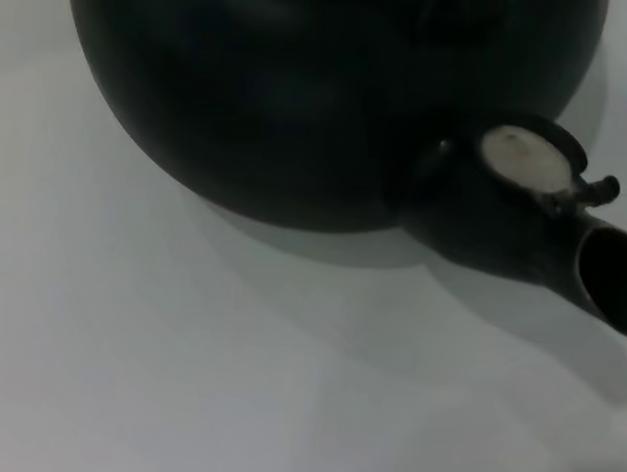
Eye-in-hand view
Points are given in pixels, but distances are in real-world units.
(1) Distance of the spot at (452, 348) relative to the spot at (85, 171)? Roughly is fine. Spell it out.
Solution: eleven centimetres
(2) How far off is the spot at (202, 230) from whoever took this picture? Roughly is fine. Spell it out.
Solution: twenty-two centimetres
(3) Give the depth of the spot at (85, 171) relative to the camera. Roughly is fine. Spell it out.
Solution: twenty-two centimetres
(4) Give me the range from the camera to the spot at (380, 372). Roughly is fine. Spell it out.
Solution: twenty-one centimetres
(5) Quick one: depth of the spot at (246, 221)? Roughly is fine. Spell it out.
Solution: twenty-two centimetres
